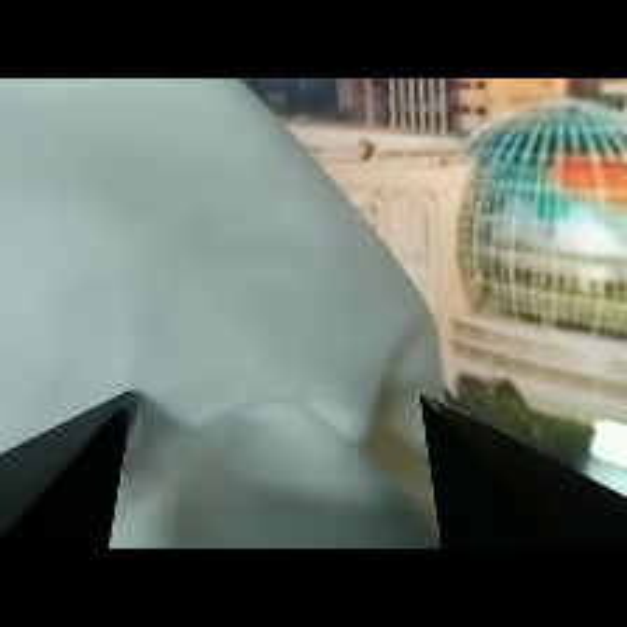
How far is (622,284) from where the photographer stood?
14.5 cm
